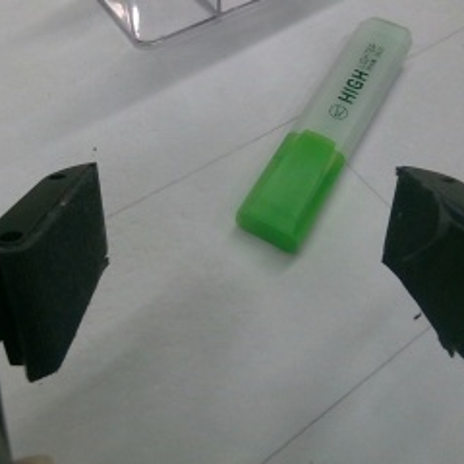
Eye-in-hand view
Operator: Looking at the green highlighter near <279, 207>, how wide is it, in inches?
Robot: 0.9 inches.
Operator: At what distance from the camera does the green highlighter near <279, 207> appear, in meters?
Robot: 0.143 meters.
